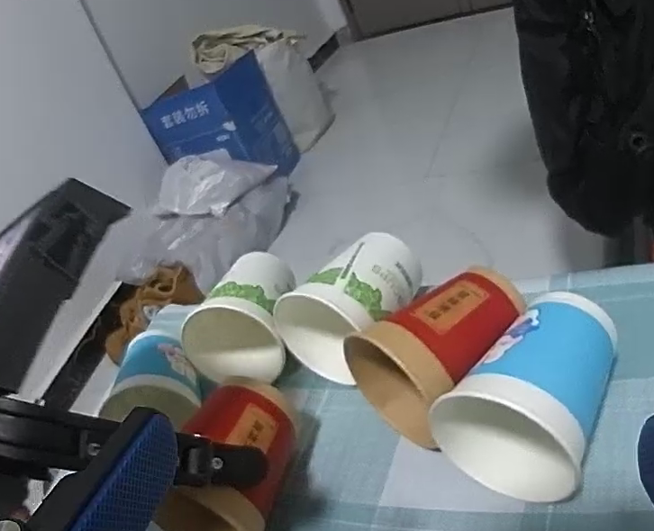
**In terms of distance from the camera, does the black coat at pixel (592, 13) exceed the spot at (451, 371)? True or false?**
true

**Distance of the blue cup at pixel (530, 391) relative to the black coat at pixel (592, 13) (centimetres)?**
34.4 centimetres

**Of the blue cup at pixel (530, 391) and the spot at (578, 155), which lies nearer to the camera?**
the blue cup at pixel (530, 391)

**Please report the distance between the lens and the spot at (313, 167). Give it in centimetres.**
162.3 centimetres

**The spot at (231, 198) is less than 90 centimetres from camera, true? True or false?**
false

